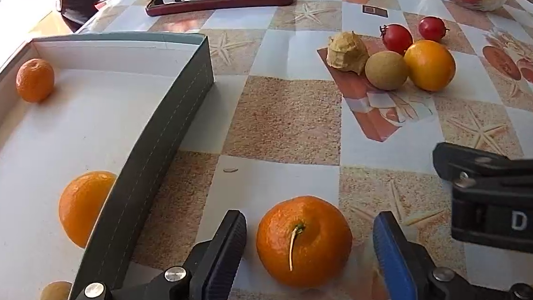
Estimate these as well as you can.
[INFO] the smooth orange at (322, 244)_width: 3.5 cm
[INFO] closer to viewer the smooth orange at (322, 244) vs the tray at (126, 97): the smooth orange
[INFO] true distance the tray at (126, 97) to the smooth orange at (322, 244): 16.2 cm
